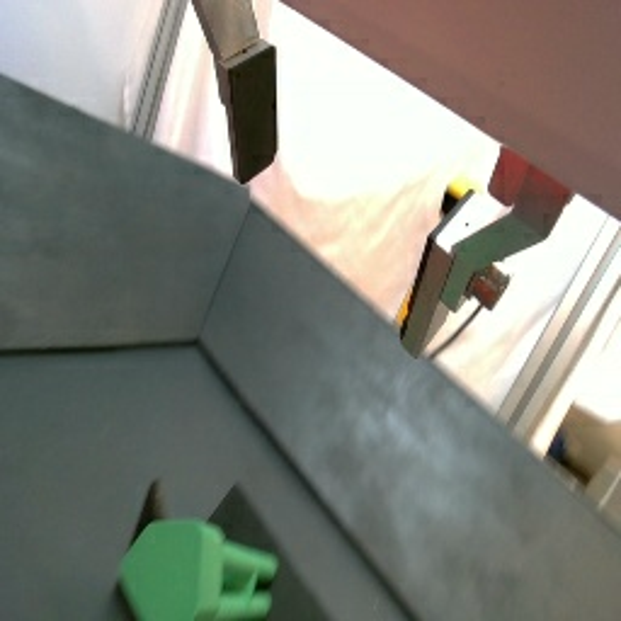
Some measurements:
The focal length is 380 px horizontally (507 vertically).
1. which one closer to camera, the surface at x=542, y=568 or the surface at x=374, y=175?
surface at x=542, y=568
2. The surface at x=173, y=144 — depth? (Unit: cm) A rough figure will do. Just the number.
91
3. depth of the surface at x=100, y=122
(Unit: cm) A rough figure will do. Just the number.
45
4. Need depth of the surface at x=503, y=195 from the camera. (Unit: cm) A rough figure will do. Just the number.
9
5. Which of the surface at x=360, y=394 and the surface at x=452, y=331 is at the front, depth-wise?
surface at x=360, y=394
